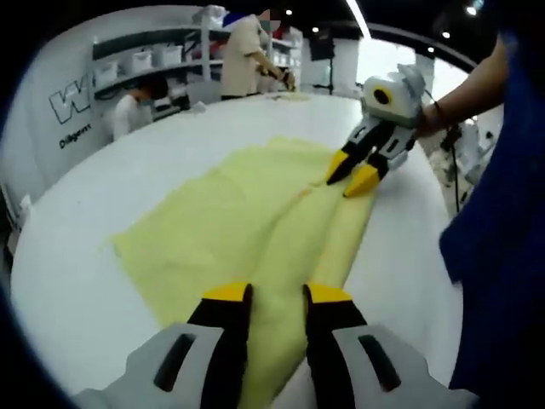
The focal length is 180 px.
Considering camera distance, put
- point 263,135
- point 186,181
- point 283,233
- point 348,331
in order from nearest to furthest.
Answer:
point 348,331 < point 283,233 < point 186,181 < point 263,135

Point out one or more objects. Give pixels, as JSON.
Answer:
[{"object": "round white table", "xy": [76, 290]}]

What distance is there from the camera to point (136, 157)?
1.182 ft

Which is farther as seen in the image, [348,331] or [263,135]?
[263,135]

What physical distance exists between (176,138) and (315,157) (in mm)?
394

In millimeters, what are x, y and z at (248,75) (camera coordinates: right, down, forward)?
(-217, -985, 1114)

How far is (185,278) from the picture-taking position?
0.128 meters

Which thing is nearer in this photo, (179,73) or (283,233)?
(283,233)

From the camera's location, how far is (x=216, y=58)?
6.477ft

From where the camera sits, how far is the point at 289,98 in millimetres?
1027

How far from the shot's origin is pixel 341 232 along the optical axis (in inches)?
6.51

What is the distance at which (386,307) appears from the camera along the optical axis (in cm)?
10.6

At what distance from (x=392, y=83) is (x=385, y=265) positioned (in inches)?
8.00

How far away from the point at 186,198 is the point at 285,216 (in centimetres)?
12.9

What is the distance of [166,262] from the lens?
13.8 centimetres

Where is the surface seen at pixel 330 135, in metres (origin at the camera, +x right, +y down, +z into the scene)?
(0.135, -0.173, 0.415)

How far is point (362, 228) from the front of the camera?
0.170 metres

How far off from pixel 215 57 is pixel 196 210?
9.775ft
